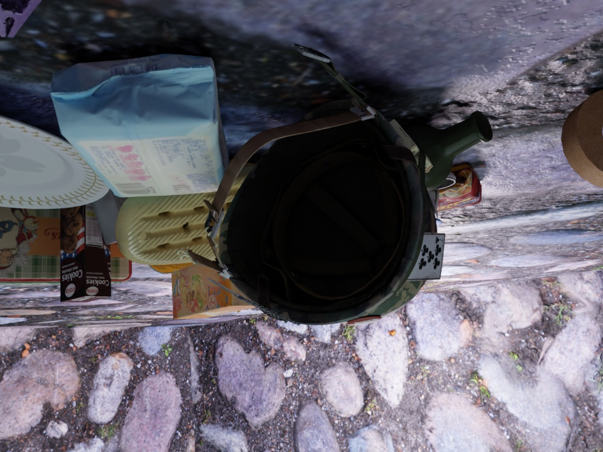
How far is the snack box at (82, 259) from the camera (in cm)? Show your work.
Endpoints: (83, 205), (86, 299)
Actual size ≈ 10.6 cm
Apparent size = √((86 - 83)² + (299 - 205)²) = 94 px
Focal length ≈ 580 px
Distance = focal length · actual size / apparent size = 580 · 10.6 / 94 = 65.4 cm
